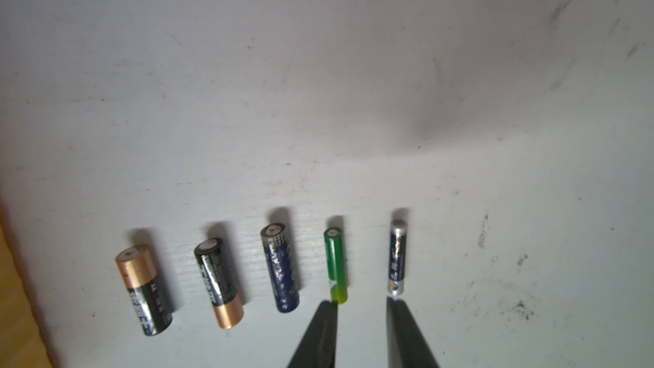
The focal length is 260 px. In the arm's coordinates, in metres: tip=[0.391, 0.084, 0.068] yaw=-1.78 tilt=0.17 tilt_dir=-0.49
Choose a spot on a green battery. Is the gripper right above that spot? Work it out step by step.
Green battery: pixel (333, 235)
Spot straight below the gripper: (354, 228)
Error right in the image ≈ -0.012 m
Error up in the image ≈ 0.002 m
Image right, in the arm's axes = (cos(yaw), sin(yaw)) = (cos(-1.78), sin(-1.78)) = (-0.208, -0.978)
Image up, in the arm's axes = (-sin(yaw), cos(yaw)) = (0.978, -0.208)
Move = error right * image right + error up * image up = -0.012 * (-0.208, -0.978) + 0.002 * (0.978, -0.208) = (0.004, 0.011) m
Goal = tip + move = (0.391, 0.084) + (0.004, 0.011) = (0.395, 0.095) m
Length of the move = sqrt(0.004^2 + 0.011^2) = 0.012 m
Lined up (within 0.02 m)? 0.012 < 0.02, so yes
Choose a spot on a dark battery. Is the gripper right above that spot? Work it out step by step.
Dark battery: pixel (273, 233)
Spot straight below the gripper: (354, 228)
Error right in the image ≈ -0.043 m
Error up in the image ≈ 0.004 m
Image right, in the arm's axes = (cos(yaw), sin(yaw)) = (cos(-1.78), sin(-1.78)) = (-0.208, -0.978)
Image up, in the arm's axes = (-sin(yaw), cos(yaw)) = (0.978, -0.208)
Move = error right * image right + error up * image up = -0.043 * (-0.208, -0.978) + 0.004 * (0.978, -0.208) = (0.013, 0.041) m
Goal = tip + move = (0.391, 0.084) + (0.013, 0.041) = (0.404, 0.125) m
Length of the move = sqrt(0.013^2 + 0.041^2) = 0.043 m
Lined up (within 0.02 m)? 0.043 >= 0.02, so no
